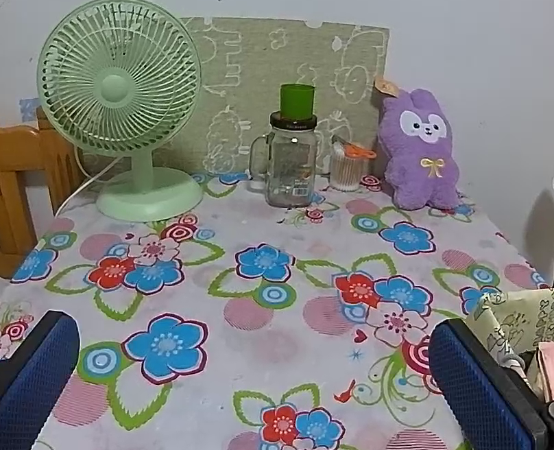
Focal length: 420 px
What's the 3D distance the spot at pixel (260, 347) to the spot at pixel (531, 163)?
78 centimeters
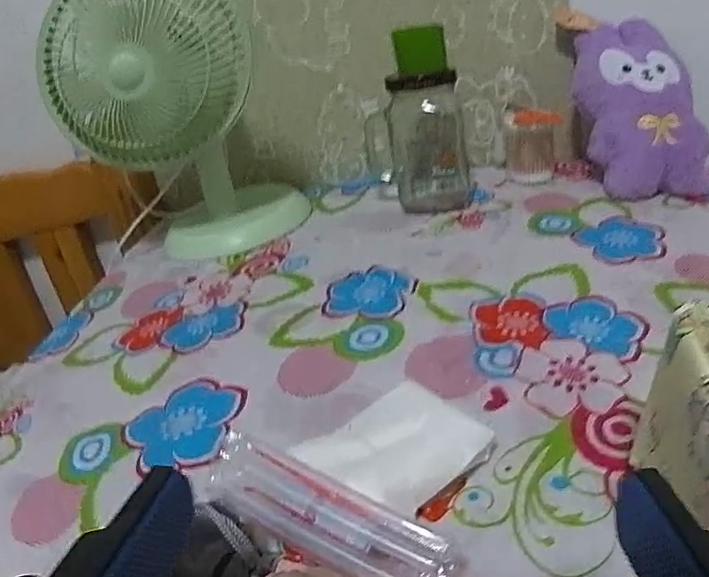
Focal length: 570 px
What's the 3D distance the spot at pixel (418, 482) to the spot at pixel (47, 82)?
49 centimeters
